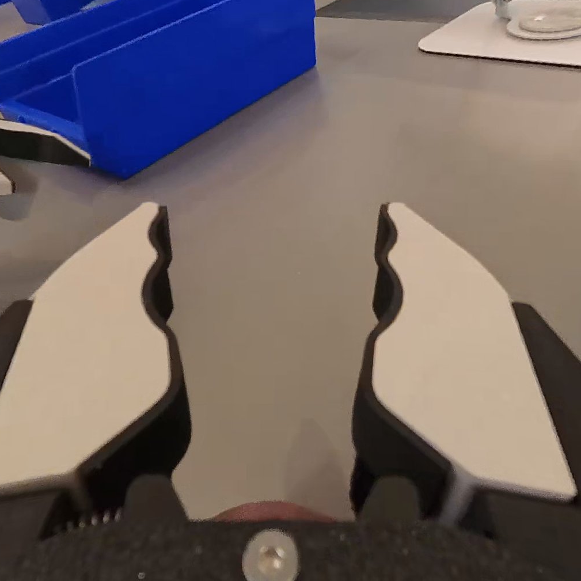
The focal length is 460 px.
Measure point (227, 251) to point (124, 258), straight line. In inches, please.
7.8 in or so.
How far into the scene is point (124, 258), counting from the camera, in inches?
The depth is 3.9 in.
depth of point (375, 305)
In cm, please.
Looks like 11.9 cm.
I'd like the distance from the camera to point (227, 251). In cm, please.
The depth is 29.6 cm.
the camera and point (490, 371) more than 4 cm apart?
Yep.
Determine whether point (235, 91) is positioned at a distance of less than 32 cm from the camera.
Nope.
